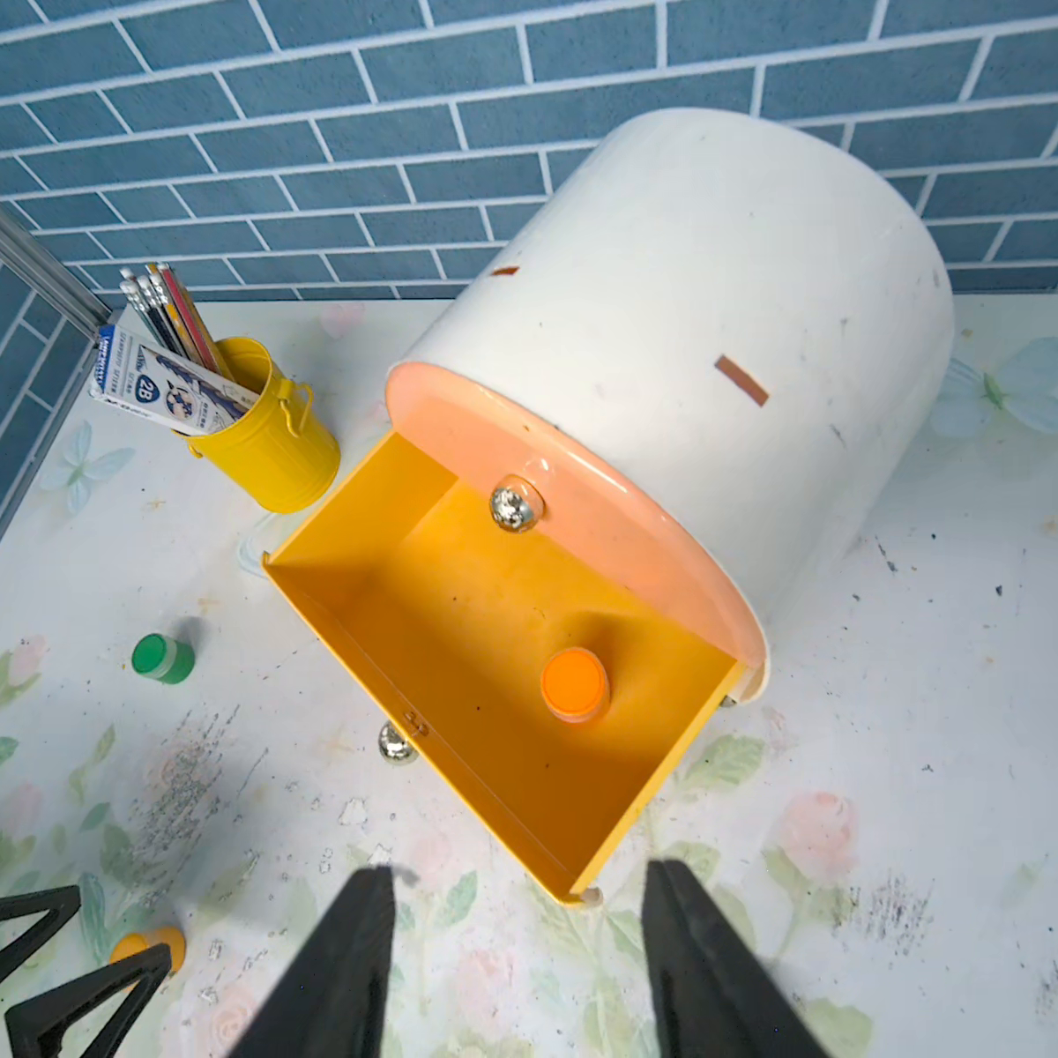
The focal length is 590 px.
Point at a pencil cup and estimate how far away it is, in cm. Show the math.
Pixel: (279, 453)
Opposite edges: (227, 474), (296, 384)
Span in pixels = sqrt((296 - 227)^2 + (474 - 384)^2) = 113 px
Actual span ≈ 9.0 cm
Depth = focal length * actual span / span in pixels = 590 * 9.0 / 113 = 47.0 cm
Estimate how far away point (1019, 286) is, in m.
0.498
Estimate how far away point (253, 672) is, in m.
0.494
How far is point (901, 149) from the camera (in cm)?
42.0
